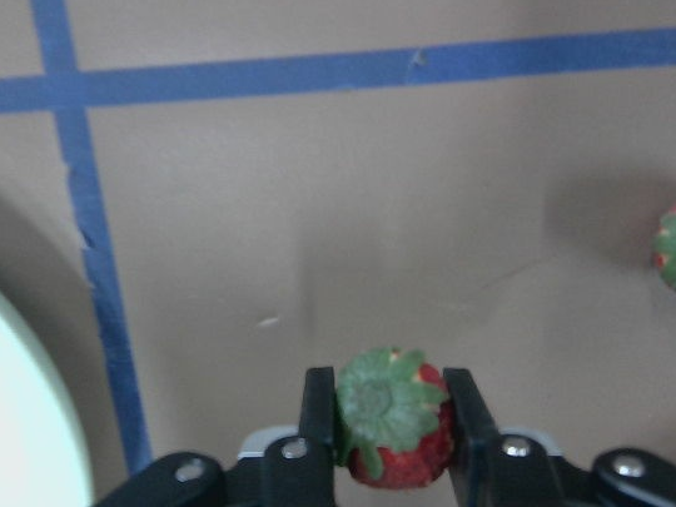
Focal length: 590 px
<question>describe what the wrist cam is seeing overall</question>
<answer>A black two-finger gripper is holding a strawberry with its green leafy top facing the camera. The surface below is a plain grey-beige with blue tape lines crossing near the upper left. Part of another strawberry shows at the right edge, and a pale, curved object is cut off at the lower left.</answer>
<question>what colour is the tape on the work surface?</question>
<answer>Blue</answer>
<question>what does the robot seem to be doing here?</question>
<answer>It looks like it's picking up or moving a strawberry.</answer>
<question>Determine the distance from the strawberry at (x=394, y=416) to point (x=75, y=99). Answer in inches.</question>
<answer>4.9in</answer>
